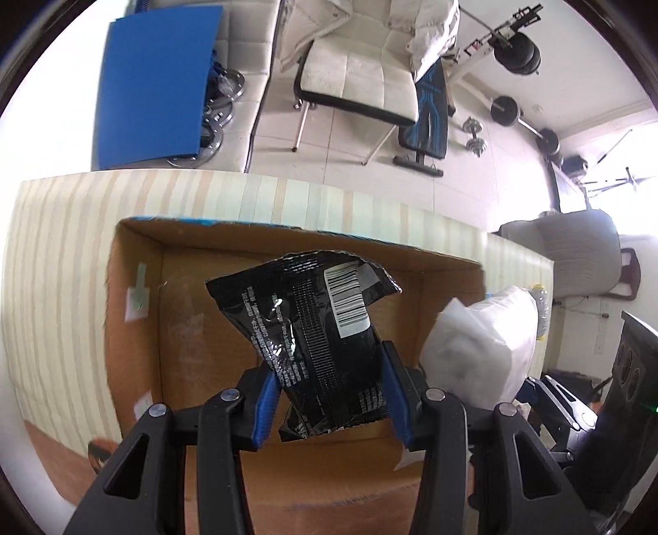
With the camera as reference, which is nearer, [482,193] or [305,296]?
[305,296]

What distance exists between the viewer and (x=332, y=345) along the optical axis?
11.2cm

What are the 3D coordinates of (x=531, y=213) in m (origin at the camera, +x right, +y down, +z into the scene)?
(1.643, -0.547, 1.539)

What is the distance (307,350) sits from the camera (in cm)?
11.1

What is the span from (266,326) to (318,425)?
5.8 centimetres

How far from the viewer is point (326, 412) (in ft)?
0.366

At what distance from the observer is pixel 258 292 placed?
4.30 inches

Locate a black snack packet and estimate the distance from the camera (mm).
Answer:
(313, 329), 112 mm

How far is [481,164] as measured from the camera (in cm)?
139.9

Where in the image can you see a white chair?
[362,78]

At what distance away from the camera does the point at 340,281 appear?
0.376ft

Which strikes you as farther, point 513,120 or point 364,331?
point 513,120

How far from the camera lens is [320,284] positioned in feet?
0.373

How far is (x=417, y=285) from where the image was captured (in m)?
0.320

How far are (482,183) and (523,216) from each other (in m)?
0.529

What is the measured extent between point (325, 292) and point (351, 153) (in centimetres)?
116.1

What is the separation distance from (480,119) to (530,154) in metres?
0.760

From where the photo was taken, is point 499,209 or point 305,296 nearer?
point 305,296

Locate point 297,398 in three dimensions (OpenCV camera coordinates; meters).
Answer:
(-0.017, 0.057, 0.109)

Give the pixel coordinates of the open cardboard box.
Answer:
(136, 371)
